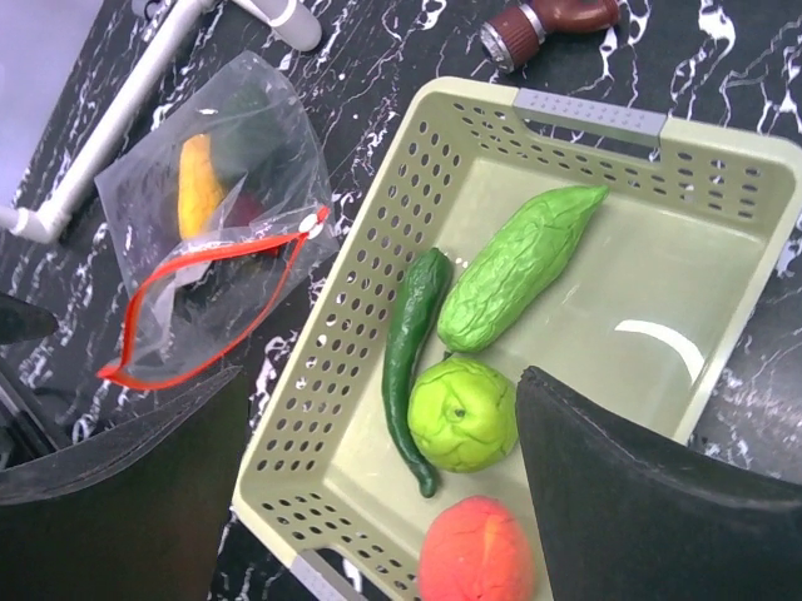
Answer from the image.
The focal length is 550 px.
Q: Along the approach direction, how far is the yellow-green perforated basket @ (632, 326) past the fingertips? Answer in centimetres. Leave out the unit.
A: 11.1
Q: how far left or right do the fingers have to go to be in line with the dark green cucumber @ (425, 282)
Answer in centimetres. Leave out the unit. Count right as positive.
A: 2.8
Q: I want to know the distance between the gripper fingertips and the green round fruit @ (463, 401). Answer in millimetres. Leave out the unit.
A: 154
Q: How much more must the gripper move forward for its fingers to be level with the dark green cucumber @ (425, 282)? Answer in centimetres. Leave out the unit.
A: 16.0
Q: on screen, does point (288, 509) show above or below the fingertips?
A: below
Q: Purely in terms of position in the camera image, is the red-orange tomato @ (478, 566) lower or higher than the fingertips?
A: lower
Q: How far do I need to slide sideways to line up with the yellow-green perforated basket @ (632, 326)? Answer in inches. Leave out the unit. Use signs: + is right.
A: 5.7
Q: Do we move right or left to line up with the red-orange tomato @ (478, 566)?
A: right
